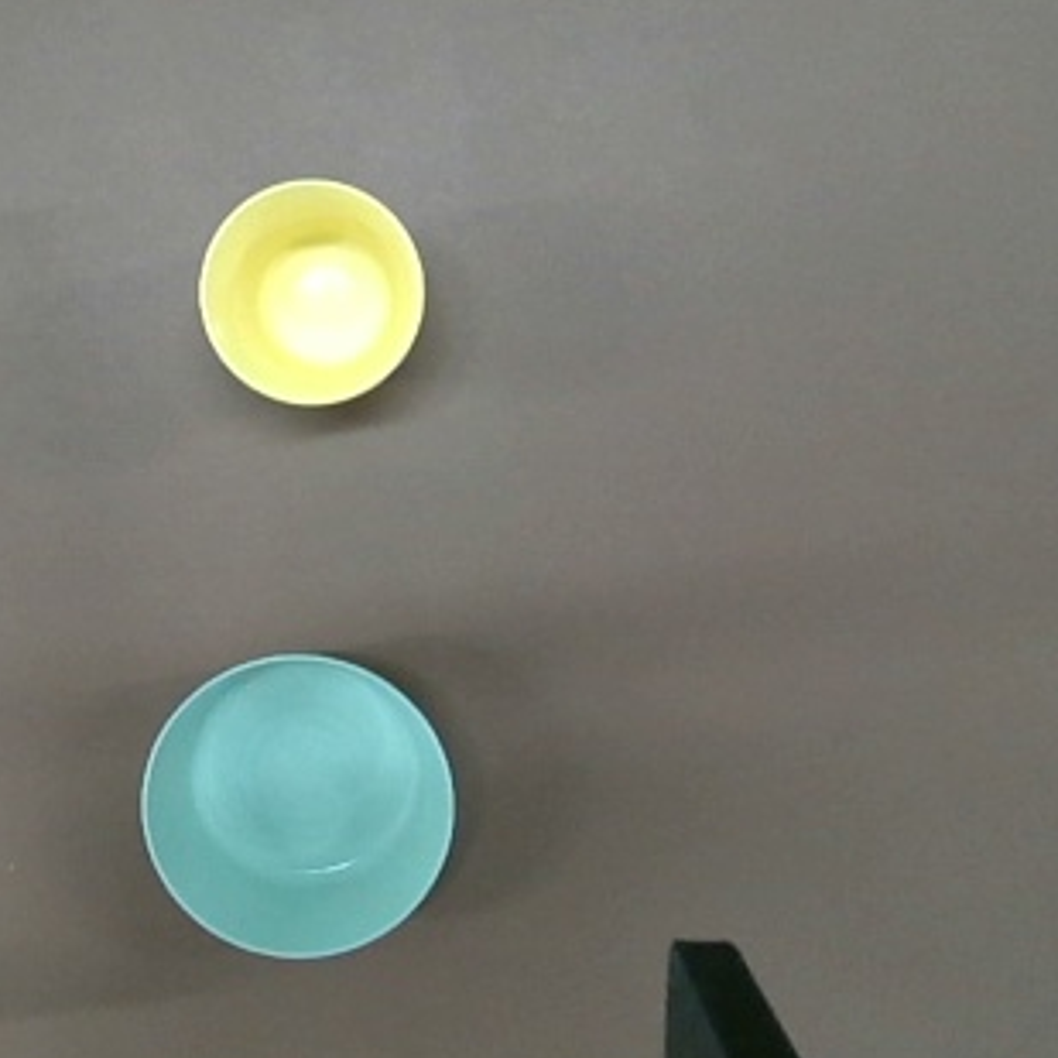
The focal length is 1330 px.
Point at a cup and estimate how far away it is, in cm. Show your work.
Position in the image: (313, 296)
Edge pixels: (200, 292), (422, 292)
Size in the image = 422 - 200 = 222 px
Physical size: about 8.1 cm
Distance from the camera = focal length * physical size / size in the image = 1330 * 8.1 / 222 = 48.5 cm
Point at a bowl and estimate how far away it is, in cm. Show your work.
Position in the image: (296, 799)
Edge pixels: (142, 808), (457, 808)
Size in the image = 457 - 142 = 315 px
Physical size: about 12.3 cm
Distance from the camera = focal length * physical size / size in the image = 1330 * 12.3 / 315 = 51.9 cm
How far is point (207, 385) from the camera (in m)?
0.530
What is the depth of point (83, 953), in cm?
55.3
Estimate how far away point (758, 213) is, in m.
0.518
